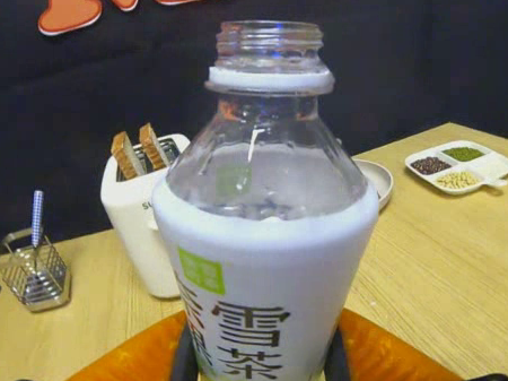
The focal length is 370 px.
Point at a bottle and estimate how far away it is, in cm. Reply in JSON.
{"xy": [264, 198], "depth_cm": 7.9}
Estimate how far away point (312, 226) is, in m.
0.077
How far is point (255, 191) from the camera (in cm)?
8.0
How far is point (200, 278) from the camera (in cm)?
8.4
